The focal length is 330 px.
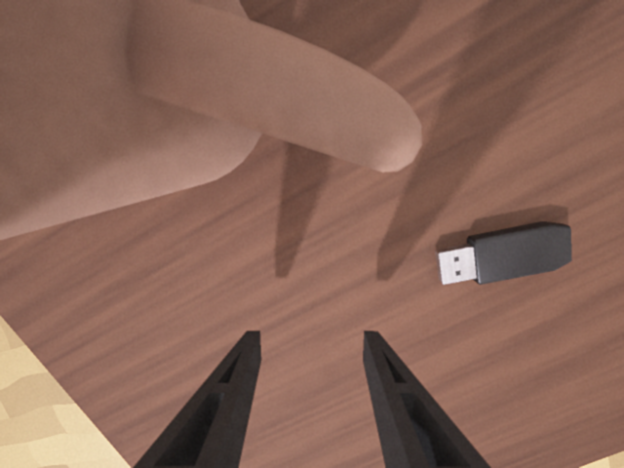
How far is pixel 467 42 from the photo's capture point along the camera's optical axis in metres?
0.103

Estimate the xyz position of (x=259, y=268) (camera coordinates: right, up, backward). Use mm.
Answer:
(-20, -13, -123)

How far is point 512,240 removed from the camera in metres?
0.111

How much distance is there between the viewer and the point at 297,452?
0.473 ft

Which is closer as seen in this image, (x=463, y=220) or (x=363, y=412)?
(x=463, y=220)

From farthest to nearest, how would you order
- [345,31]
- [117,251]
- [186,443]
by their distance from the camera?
[117,251] > [345,31] > [186,443]

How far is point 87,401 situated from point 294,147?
0.139 m

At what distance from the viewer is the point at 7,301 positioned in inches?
5.10

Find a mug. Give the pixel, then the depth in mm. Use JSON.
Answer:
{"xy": [143, 143], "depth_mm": 43}

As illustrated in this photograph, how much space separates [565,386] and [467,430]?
4.3cm

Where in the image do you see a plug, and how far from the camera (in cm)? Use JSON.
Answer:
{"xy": [507, 253], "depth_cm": 11.2}

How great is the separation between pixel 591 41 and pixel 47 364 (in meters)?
0.232

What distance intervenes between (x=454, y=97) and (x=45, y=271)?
16.3 centimetres

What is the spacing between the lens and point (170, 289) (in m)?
0.126

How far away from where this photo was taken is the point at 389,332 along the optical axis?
128 mm

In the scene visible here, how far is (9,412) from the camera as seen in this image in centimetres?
14.4

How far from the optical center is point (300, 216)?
11.8 centimetres

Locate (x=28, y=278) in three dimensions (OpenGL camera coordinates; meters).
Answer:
(-0.110, -0.017, -0.127)

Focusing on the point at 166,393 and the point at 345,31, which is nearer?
the point at 345,31
